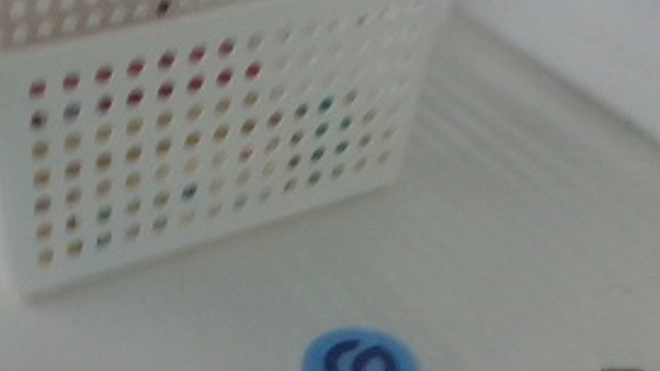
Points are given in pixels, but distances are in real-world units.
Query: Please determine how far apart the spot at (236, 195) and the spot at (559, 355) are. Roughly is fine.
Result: 0.18 m
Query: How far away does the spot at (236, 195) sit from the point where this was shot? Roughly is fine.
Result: 0.56 m
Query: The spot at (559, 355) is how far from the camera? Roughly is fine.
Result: 0.56 m
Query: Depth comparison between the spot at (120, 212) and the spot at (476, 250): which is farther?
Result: the spot at (476, 250)
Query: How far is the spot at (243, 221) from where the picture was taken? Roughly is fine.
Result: 0.57 m
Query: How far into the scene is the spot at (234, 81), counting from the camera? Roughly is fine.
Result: 0.51 m
